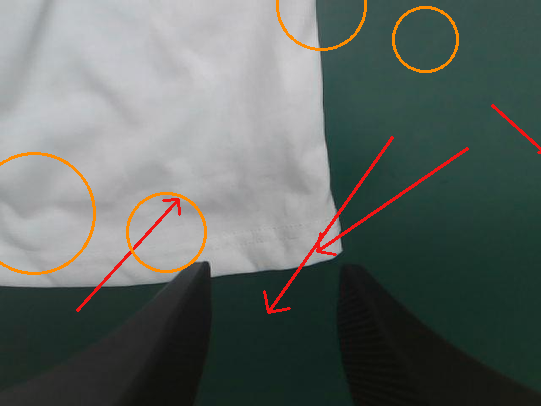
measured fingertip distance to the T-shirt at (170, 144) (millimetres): 110
